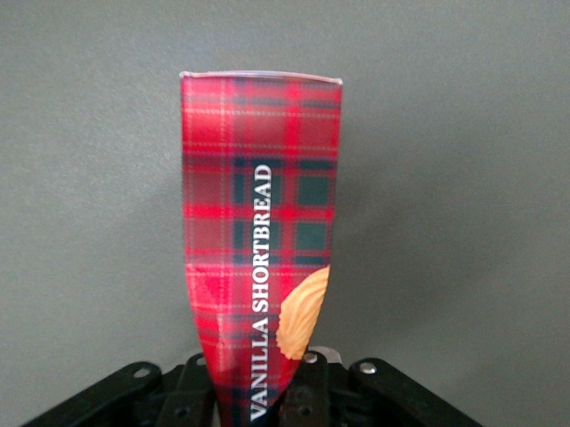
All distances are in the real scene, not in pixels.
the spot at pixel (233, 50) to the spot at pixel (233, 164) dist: 0.121 m.
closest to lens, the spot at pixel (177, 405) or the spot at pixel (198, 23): The spot at pixel (177, 405).
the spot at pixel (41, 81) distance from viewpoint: 0.172 m.
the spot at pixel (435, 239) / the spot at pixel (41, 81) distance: 0.230 m.
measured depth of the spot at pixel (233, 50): 0.178 m.
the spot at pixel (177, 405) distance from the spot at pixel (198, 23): 0.171 m.
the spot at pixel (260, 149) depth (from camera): 0.083 m.
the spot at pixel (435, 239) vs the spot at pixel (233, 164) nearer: The spot at pixel (233, 164).
